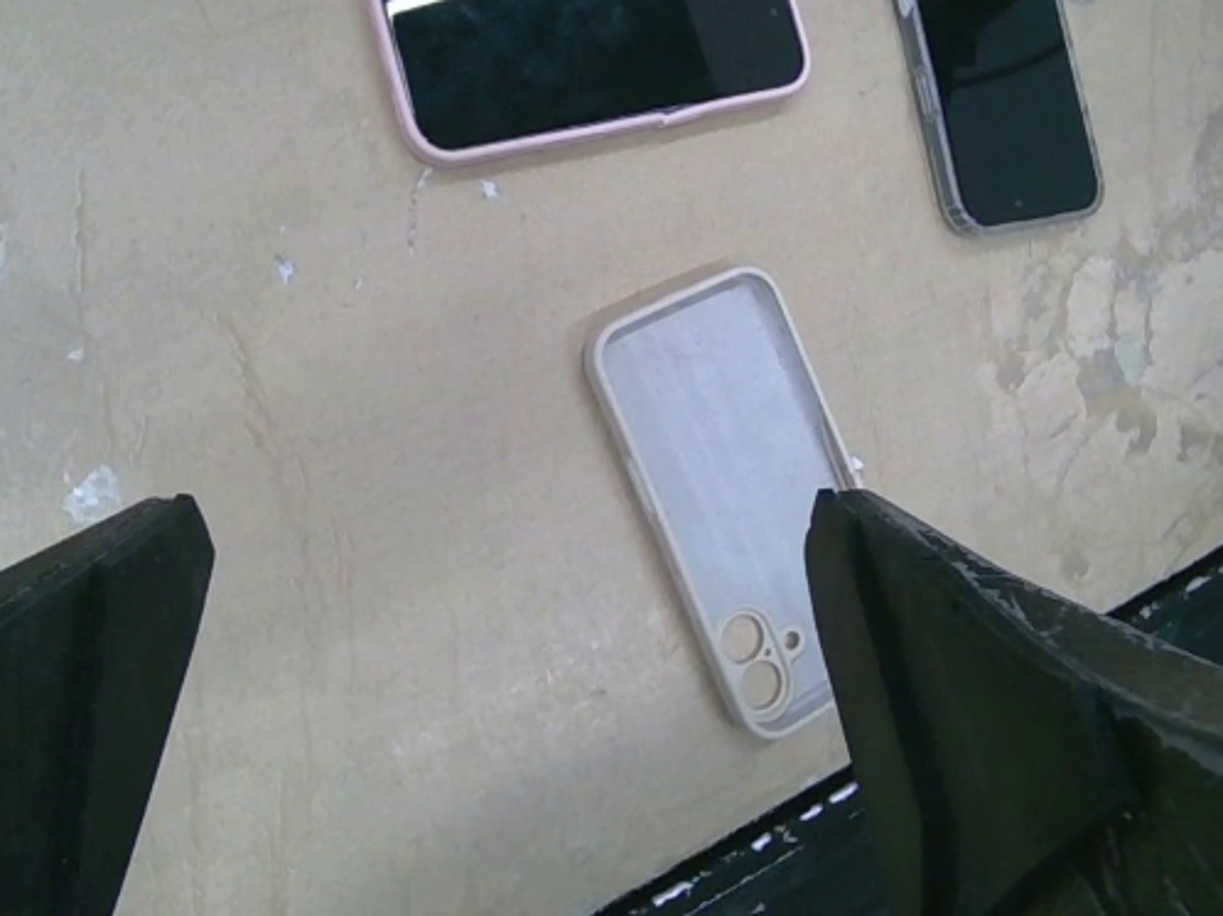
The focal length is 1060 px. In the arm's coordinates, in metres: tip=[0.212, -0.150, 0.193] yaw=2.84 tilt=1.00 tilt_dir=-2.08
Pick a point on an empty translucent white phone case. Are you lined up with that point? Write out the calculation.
Empty translucent white phone case: pixel (730, 494)
Spot straight below the gripper: (345, 494)
Gap right in the image ≈ 0.131 m
Gap up in the image ≈ 0.001 m
Image right, in the arm's axes = (cos(yaw), sin(yaw)) = (cos(2.84), sin(2.84)) = (-0.955, 0.297)
Image up, in the arm's axes = (-sin(yaw), cos(yaw)) = (-0.297, -0.955)
Move = gap right × image right + gap up × image up = 0.131 × (-0.955, 0.297) + 0.001 × (-0.297, -0.955) = (-0.125, 0.038) m
New position = tip + move = (0.212, -0.150) + (-0.125, 0.038) = (0.087, -0.112) m
Distance to move = √((-0.125)² + 0.038²) = 0.131 m
Lined up (within 0.02 m)? 0.131 ≥ 0.02, so no
